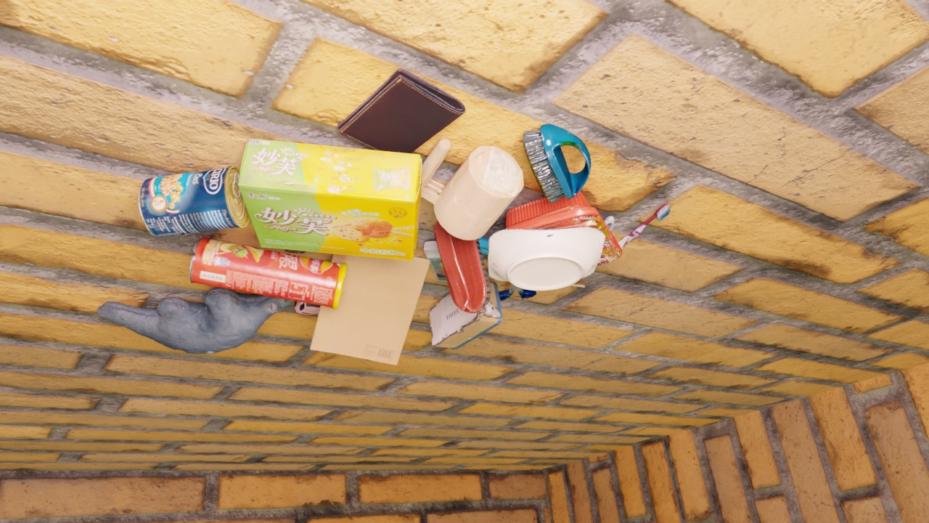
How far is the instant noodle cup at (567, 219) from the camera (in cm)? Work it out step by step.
Edges: (510, 208), (622, 252)
Physical size across the line of sight ≈ 17.9 cm
Apparent size = √((622 − 510)² + (252 − 208)²) = 120 px
Focal length ≈ 670 px
Depth = focal length × physical size / apparent size = 670 × 17.9 / 120 = 99.9 cm
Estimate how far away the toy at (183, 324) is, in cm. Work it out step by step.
Edges: (117, 324), (291, 302)
Physical size across the line of sight ≈ 30.3 cm
Apparent size = √((291 − 117)² + (324 − 302)²) = 175 px
Depth = focal length × physical size / apparent size = 670 × 30.3 / 175 = 116.0 cm
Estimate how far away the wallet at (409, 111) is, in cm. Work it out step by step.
Edges: (337, 128), (464, 107)
Physical size across the line of sight ≈ 14.7 cm
Apparent size = √((464 − 337)² + (128 − 107)²) = 129 px
Depth = focal length × physical size / apparent size = 670 × 14.7 / 129 = 76.3 cm
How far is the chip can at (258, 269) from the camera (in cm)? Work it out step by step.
Edges: (191, 259), (342, 286)
Physical size across the line of sight ≈ 22.7 cm
Apparent size = √((342 − 191)² + (286 − 259)²) = 153 px
Depth = focal length × physical size / apparent size = 670 × 22.7 / 153 = 99.4 cm
